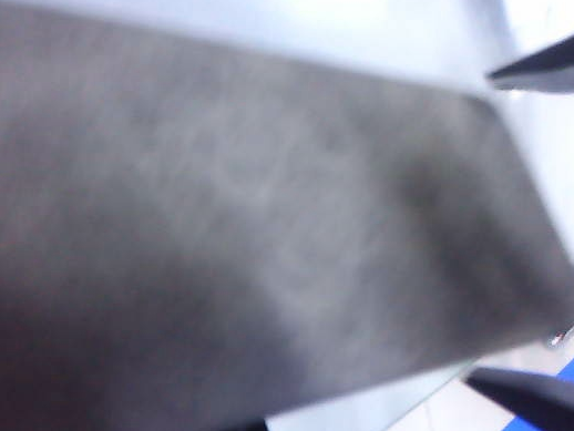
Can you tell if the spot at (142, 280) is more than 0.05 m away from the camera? yes
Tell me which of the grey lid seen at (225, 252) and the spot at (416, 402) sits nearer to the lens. the grey lid seen at (225, 252)
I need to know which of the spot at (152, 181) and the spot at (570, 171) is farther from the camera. the spot at (570, 171)
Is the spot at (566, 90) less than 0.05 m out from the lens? no
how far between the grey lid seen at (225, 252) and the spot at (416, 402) approximately 0.099 m
